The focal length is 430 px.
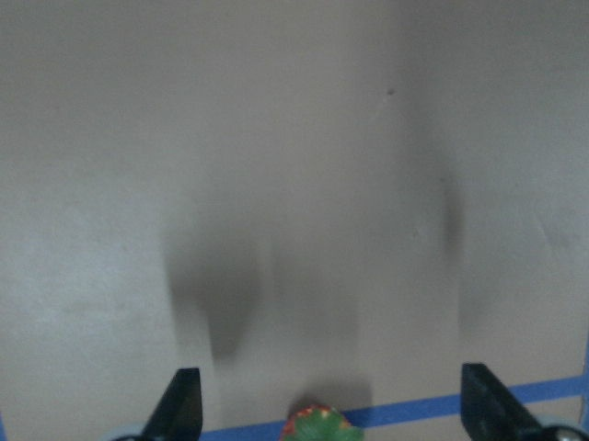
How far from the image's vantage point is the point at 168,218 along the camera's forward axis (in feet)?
0.476

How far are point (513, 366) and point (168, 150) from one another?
0.162 metres

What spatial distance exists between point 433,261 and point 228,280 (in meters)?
0.077

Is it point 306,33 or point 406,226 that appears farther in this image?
point 406,226

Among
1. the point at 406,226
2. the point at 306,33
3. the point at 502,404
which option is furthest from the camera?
the point at 406,226

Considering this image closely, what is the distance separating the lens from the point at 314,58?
0.140 meters

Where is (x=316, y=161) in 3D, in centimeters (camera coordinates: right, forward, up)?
(0.7, 14.8, 2.1)

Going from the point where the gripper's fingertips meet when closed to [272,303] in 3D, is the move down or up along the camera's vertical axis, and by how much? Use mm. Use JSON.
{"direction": "up", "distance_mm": 28}

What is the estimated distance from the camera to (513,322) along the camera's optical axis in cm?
17.4

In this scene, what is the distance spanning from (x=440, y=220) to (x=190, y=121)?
0.314 feet

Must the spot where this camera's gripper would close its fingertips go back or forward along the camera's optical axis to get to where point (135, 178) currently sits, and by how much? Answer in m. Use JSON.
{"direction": "back", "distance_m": 0.020}

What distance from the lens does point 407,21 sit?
0.141 meters

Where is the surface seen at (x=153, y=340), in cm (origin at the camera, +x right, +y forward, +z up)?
(-5.1, 15.4, -4.3)

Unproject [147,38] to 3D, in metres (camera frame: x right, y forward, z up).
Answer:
(-0.046, 0.131, 0.057)

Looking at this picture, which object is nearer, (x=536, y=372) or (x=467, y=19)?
(x=467, y=19)

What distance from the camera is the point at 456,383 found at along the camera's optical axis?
177 millimetres

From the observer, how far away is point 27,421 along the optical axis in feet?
0.509

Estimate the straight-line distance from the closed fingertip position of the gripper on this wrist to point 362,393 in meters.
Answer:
0.023

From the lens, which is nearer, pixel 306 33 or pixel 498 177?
pixel 306 33

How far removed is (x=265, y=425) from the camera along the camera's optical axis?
17.0 cm

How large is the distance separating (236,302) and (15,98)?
96 millimetres

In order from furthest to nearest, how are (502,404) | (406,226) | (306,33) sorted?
(406,226) > (306,33) > (502,404)

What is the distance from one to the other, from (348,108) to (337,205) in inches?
1.32

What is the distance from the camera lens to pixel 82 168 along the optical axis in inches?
5.41

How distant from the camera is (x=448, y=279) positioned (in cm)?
16.5

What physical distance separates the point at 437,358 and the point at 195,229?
0.109 metres

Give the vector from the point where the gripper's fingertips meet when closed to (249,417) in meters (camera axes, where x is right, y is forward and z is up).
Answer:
(-0.030, 0.007, -0.019)
